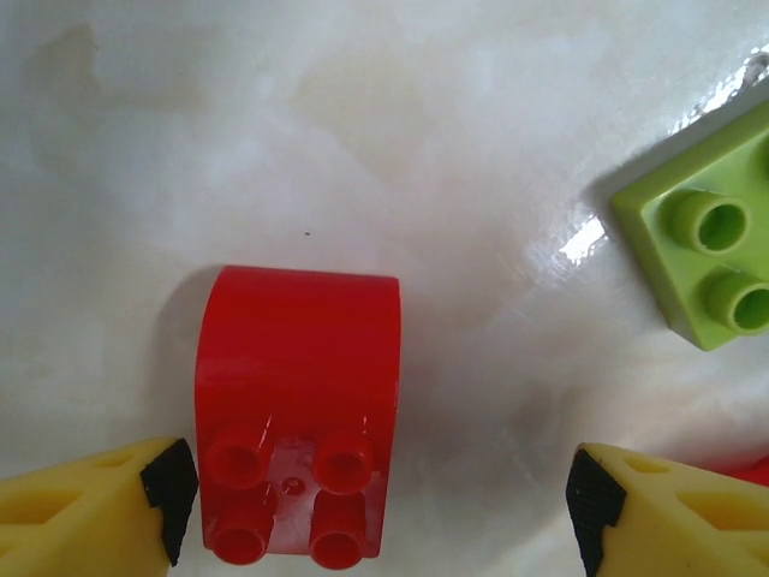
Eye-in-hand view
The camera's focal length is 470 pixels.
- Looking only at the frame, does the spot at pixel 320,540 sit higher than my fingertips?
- No.
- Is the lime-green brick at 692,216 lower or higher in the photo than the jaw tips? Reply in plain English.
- The lime-green brick at 692,216 is higher in the photo.
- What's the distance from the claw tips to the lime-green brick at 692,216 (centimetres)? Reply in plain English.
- The straight-line distance between the gripper tips and the lime-green brick at 692,216 is 6.9 centimetres.
